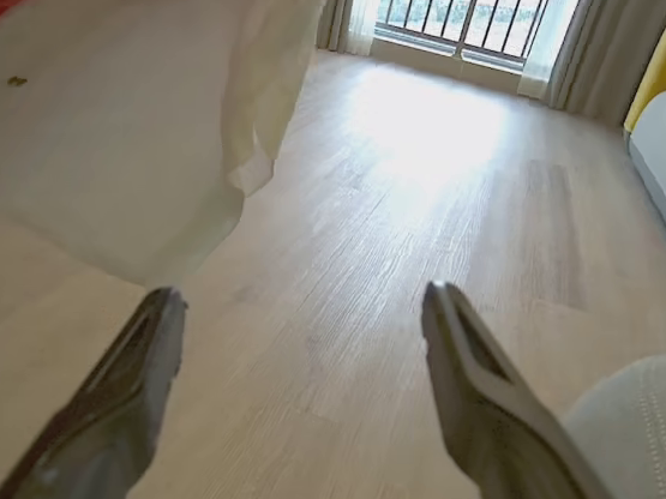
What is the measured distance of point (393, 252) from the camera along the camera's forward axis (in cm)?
133.0

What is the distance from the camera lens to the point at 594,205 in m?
1.913

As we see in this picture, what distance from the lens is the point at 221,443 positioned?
0.762 meters

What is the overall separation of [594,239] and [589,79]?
1921mm

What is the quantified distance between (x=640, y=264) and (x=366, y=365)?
3.147 feet

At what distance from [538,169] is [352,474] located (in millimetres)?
1629

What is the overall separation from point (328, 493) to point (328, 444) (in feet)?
0.257

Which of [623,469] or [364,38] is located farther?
[364,38]

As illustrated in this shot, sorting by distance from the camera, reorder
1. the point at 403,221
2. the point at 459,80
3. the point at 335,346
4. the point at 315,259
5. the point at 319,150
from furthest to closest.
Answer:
the point at 459,80, the point at 319,150, the point at 403,221, the point at 315,259, the point at 335,346

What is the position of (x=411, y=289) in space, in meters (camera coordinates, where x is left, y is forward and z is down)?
(-0.154, 1.210, 0.080)

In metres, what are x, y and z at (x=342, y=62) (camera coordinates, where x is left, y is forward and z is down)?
(-0.052, 3.153, -0.999)

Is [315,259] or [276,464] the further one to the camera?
[315,259]

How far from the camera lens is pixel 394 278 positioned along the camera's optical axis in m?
1.233

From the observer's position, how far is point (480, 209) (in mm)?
1675

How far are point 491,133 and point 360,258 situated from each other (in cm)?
140.6

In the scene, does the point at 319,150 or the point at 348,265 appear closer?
the point at 348,265

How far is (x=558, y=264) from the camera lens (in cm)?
146.9

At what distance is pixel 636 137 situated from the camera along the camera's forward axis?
238.7 centimetres

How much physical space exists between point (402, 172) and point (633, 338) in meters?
0.815

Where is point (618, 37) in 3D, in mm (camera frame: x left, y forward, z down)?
(-1481, 3104, -1099)

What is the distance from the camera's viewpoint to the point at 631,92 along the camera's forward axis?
317.5cm

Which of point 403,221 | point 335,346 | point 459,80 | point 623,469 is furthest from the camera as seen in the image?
point 459,80

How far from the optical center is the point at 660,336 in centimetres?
126.3
